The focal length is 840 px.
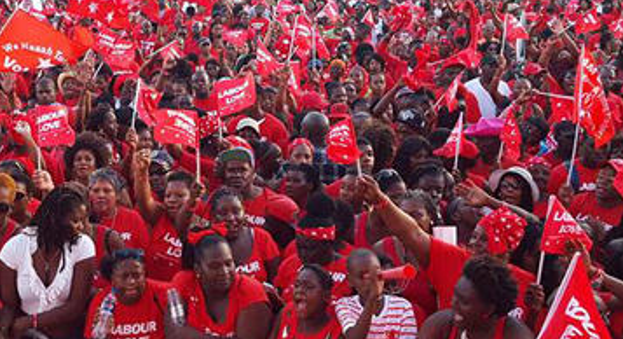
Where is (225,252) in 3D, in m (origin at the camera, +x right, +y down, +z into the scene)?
(-0.40, 0.39, 3.96)

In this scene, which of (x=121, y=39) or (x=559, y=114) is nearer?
(x=559, y=114)

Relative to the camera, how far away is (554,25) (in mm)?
14117

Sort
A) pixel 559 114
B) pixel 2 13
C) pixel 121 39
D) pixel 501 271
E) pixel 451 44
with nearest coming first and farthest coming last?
1. pixel 501 271
2. pixel 559 114
3. pixel 121 39
4. pixel 451 44
5. pixel 2 13

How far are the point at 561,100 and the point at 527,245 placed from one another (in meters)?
3.59

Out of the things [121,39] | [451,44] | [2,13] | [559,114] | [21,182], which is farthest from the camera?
[2,13]

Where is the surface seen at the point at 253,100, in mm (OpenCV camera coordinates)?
(-510, -609, 7404)

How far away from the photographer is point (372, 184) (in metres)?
4.30

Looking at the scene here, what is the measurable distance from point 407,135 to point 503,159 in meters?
1.36

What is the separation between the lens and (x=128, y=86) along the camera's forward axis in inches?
353

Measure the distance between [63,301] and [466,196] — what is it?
2.48 m

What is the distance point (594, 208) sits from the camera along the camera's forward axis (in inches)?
227

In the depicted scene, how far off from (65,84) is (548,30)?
9782mm

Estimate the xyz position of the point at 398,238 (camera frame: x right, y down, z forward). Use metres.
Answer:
(0.45, 0.36, 4.53)

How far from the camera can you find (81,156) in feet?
19.9

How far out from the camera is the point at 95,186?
495cm

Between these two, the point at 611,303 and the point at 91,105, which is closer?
the point at 611,303

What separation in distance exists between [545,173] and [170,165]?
108 inches

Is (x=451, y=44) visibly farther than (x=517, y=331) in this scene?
Yes

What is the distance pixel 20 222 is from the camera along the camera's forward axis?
4.93m

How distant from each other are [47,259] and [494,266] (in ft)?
7.26

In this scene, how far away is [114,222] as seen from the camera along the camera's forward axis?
4986 mm

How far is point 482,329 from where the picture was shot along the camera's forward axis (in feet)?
11.9
